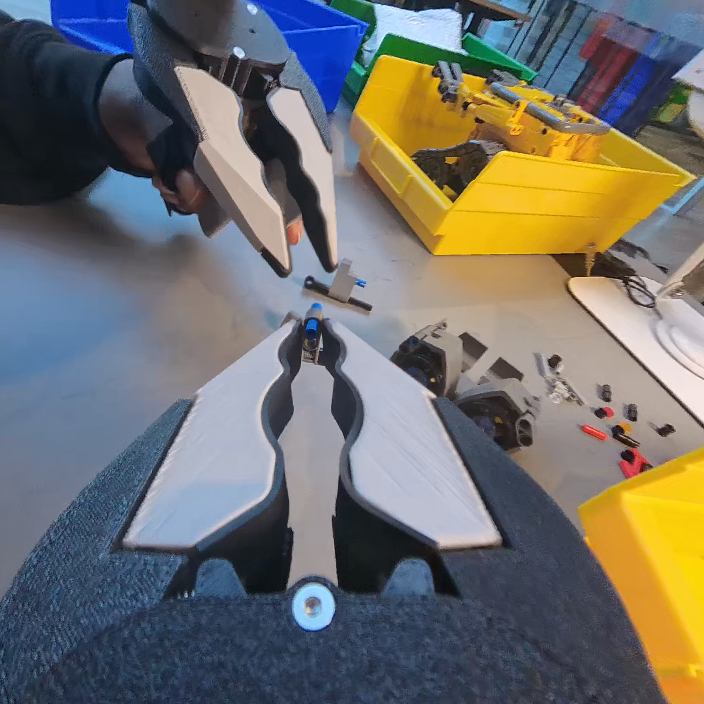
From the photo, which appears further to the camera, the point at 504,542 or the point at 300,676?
the point at 504,542

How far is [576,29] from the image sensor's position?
432.6cm

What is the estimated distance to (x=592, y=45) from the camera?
420.2cm

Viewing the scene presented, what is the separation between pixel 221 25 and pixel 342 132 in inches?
14.59

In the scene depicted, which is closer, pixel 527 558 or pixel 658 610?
pixel 527 558

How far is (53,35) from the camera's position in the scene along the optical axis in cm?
24.3

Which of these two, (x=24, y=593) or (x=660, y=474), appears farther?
(x=660, y=474)

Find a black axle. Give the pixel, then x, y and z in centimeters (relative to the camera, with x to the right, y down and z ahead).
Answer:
[360, 304], at (0.5, -3.5, 28.8)

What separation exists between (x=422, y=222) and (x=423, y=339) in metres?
0.201

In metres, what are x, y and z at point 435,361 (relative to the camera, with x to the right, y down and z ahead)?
(0.045, 0.006, 0.218)

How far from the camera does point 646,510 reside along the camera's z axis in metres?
0.179

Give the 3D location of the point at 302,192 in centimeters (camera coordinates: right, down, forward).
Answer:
(-2.6, -8.0, 19.2)

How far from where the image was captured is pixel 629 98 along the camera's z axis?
401.1 cm

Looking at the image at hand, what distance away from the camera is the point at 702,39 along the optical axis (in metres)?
3.414

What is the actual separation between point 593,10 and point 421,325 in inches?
222.86

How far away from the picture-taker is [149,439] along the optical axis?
7.9 centimetres

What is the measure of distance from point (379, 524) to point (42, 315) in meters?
0.229

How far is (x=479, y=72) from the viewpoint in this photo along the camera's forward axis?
59.5 cm
